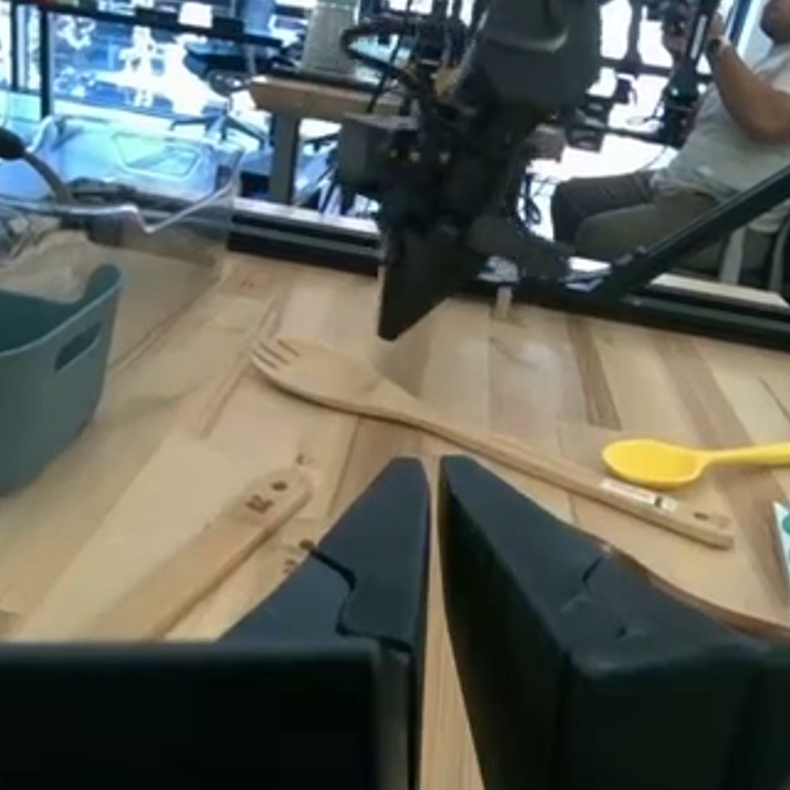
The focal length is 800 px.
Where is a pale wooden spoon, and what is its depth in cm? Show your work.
Position in the image: (334, 381)
Endpoints: (252, 350), (733, 524)
Size in the image = sqrt((733 - 252)^2 + (524 - 350)^2) = 512 px
Real size: about 31.7 cm
Distance from the camera = focal length * real size / size in the image = 800 * 31.7 / 512 = 49.5 cm
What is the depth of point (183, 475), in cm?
40.7
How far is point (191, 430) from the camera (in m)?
0.45
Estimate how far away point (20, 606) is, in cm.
31.1
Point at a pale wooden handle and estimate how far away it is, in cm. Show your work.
Position in the image: (699, 527)
Endpoints: (416, 423), (734, 536)
Size in the image = sqrt((734 - 416)^2 + (536 - 423)^2) = 337 px
Real size: about 18.6 cm
Distance from the camera = focal length * real size / size in the image = 800 * 18.6 / 337 = 44.2 cm
